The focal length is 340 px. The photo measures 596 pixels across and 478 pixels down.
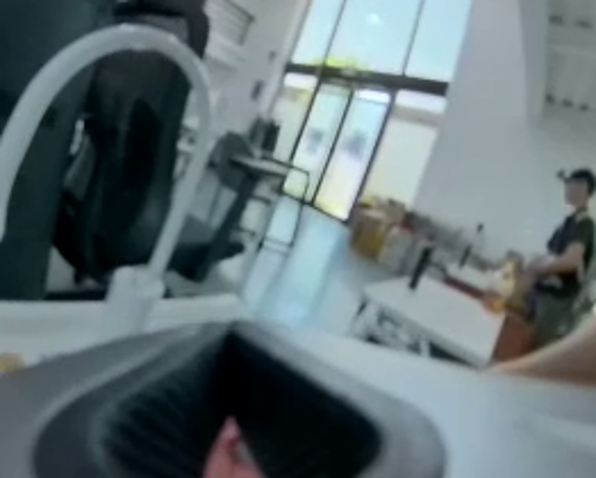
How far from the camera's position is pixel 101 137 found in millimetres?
711

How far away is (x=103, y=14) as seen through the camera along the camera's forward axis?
1.476 feet

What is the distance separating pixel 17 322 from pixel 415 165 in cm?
518.3

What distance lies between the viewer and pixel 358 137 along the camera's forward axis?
17.667ft

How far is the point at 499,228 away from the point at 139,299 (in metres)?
4.650

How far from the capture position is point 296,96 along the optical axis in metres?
5.889

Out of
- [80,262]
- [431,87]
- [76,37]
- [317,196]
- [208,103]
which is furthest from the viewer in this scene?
[317,196]

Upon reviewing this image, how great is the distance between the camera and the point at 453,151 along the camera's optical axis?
4.378m

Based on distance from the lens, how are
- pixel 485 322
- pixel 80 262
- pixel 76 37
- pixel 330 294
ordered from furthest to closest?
pixel 330 294
pixel 485 322
pixel 80 262
pixel 76 37

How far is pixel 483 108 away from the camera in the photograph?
414.4cm

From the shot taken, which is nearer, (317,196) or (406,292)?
(406,292)

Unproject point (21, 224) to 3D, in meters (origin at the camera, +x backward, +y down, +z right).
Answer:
(-0.487, -0.003, -0.482)

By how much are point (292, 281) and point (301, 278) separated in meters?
0.159

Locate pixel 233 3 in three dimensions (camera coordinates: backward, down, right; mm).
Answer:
(-5397, -4446, -1095)

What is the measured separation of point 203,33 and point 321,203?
519.3 centimetres

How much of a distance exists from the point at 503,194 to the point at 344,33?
373.0 cm

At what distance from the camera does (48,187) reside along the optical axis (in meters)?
0.512

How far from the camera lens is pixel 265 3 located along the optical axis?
19.046 ft

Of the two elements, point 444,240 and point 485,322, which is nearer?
point 485,322

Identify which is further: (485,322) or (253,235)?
(253,235)

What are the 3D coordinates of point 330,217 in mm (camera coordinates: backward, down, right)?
(-5621, -339, 535)

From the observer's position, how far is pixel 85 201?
72.3 centimetres

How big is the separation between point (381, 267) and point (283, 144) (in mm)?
3060
